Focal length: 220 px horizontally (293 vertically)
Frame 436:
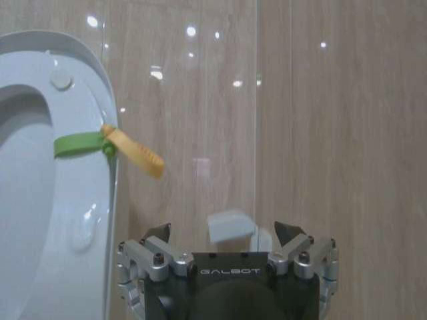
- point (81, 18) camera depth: 69 centimetres
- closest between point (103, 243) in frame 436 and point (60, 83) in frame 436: point (103, 243) in frame 436
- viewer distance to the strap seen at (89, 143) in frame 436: 34 centimetres
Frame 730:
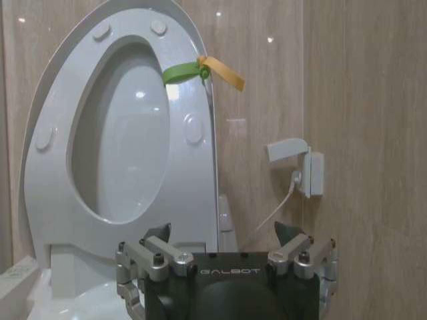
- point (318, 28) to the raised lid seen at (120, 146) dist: 60 centimetres
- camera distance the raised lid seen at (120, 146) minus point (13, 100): -30 centimetres
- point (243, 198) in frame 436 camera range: 69 centimetres
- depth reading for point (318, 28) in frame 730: 64 centimetres
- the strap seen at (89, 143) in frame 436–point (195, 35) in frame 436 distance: 49 centimetres
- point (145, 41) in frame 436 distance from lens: 70 centimetres
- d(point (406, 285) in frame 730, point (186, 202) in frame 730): 38 centimetres
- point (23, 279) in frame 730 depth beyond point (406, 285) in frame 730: 11 centimetres
